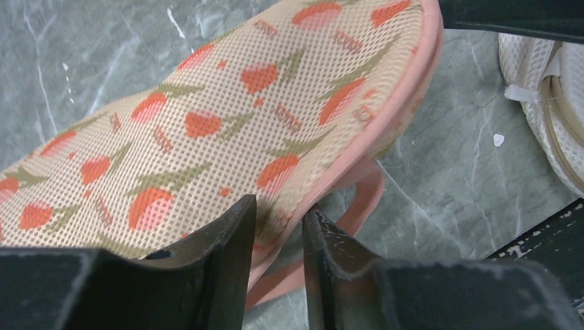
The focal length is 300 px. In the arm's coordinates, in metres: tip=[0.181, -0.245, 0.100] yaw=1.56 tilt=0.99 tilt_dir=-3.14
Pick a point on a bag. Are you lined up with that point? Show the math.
Bag: pixel (274, 116)
Spot straight below the gripper: (278, 201)
Error right in the picture ≈ -0.005 m
Error up in the picture ≈ 0.047 m
Picture right, in the arm's axes = (cos(yaw), sin(yaw)) = (cos(1.56), sin(1.56)) = (0.011, 1.000)
Picture up, in the arm's axes = (-sin(yaw), cos(yaw)) = (-1.000, 0.011)
Move = error right · picture right + error up · picture up = -0.005 · (0.011, 1.000) + 0.047 · (-1.000, 0.011) = (-0.047, -0.004) m
Target = tip + move = (0.181, -0.245) + (-0.047, -0.004) = (0.134, -0.249) m
Length of the move = √((-0.047)² + (-0.004)²) = 0.047 m
Lined up (within 0.02 m)? 0.047 ≥ 0.02, so no
